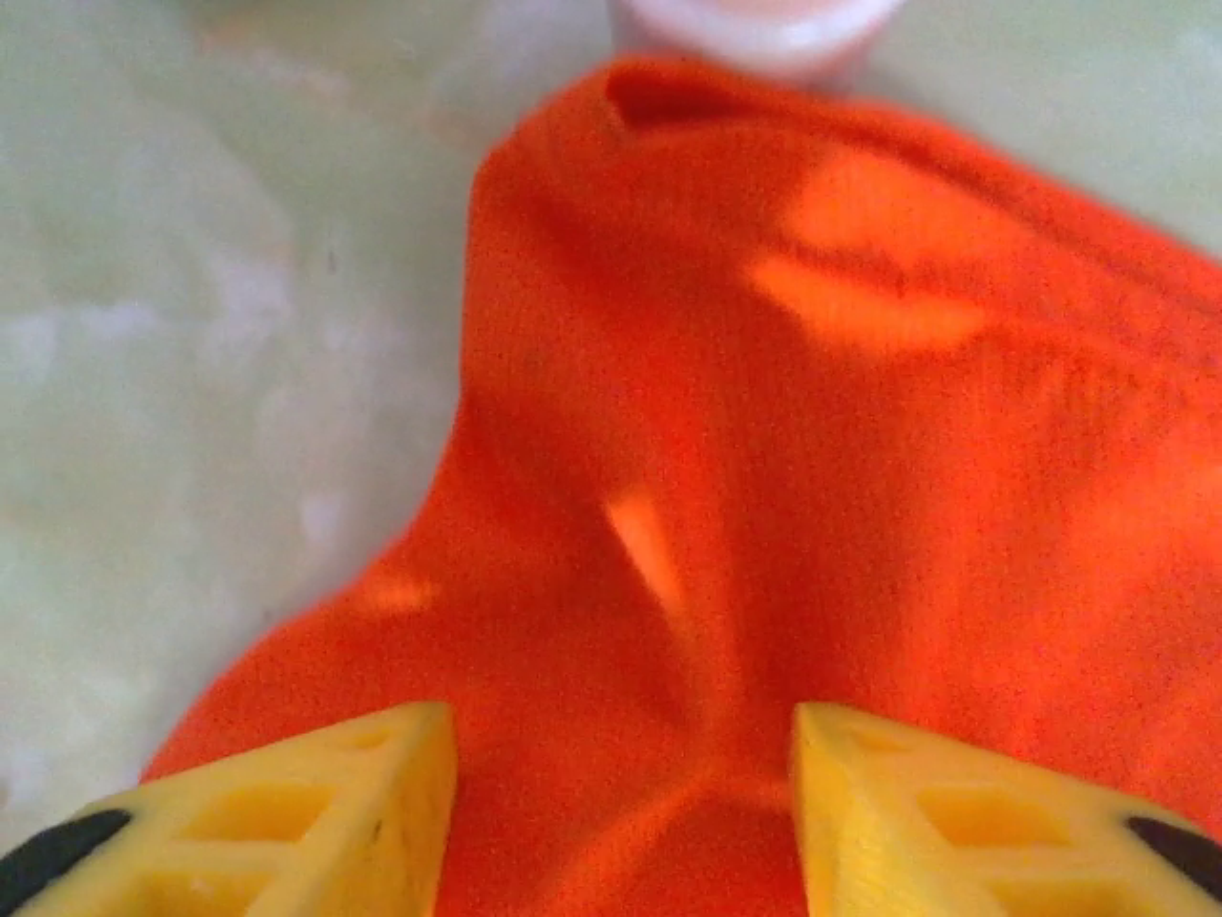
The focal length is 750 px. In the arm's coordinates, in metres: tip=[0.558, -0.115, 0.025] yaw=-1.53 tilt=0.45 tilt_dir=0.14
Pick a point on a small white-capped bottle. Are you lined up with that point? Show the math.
Small white-capped bottle: pixel (799, 42)
Spot straight below the gripper: (619, 692)
Error right in the picture: about 0.020 m
Error up in the picture: about 0.078 m
Picture right, in the arm's axes = (cos(yaw), sin(yaw)) = (cos(-1.53), sin(-1.53)) = (0.041, -0.999)
Picture up, in the arm's axes = (-sin(yaw), cos(yaw)) = (0.999, 0.041)
Move = error right * picture right + error up * picture up = 0.020 * (0.041, -0.999) + 0.078 * (0.999, 0.041) = (0.079, -0.017) m
Goal = tip + move = (0.558, -0.115) + (0.079, -0.017) = (0.637, -0.132) m
Distance to move = sqrt(0.079^2 + (-0.017)^2) = 0.081 m
Lined up (within 0.02 m)? 0.081 >= 0.02, so no
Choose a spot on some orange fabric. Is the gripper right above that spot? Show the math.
Orange fabric: pixel (837, 415)
Spot straight below the gripper: (619, 692)
Error right in the picture: about 0.025 m
Error up in the picture: about 0.035 m
Picture right, in the arm's axes = (cos(yaw), sin(yaw)) = (cos(-1.53), sin(-1.53)) = (0.041, -0.999)
Picture up, in the arm's axes = (-sin(yaw), cos(yaw)) = (0.999, 0.041)
Move = error right * picture right + error up * picture up = 0.025 * (0.041, -0.999) + 0.035 * (0.999, 0.041) = (0.036, -0.024) m
Goal = tip + move = (0.558, -0.115) + (0.036, -0.024) = (0.594, -0.139) m
Distance to move = sqrt(0.036^2 + (-0.024)^2) = 0.043 m
Lined up (within 0.02 m)? 0.043 >= 0.02, so no
